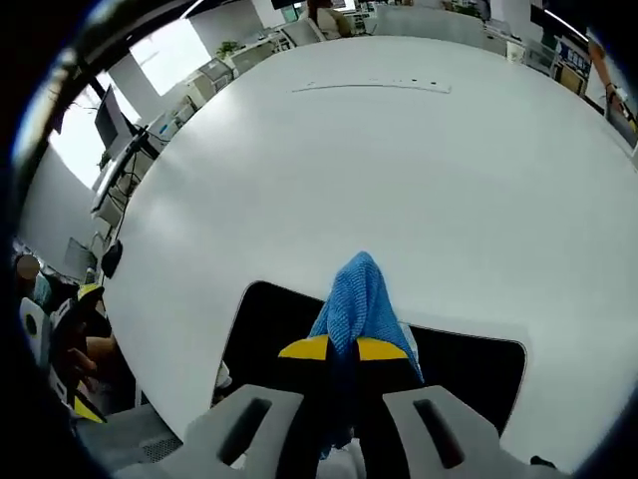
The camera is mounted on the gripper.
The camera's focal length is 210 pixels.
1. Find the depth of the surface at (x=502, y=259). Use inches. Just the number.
4.9
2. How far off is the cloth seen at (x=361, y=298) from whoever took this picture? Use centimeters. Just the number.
10.5
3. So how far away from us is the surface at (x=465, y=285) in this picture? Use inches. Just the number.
4.9
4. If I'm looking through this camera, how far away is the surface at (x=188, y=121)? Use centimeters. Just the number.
50.7
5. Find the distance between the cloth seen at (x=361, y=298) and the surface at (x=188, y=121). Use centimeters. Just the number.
78.4
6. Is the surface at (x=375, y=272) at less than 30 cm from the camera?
yes
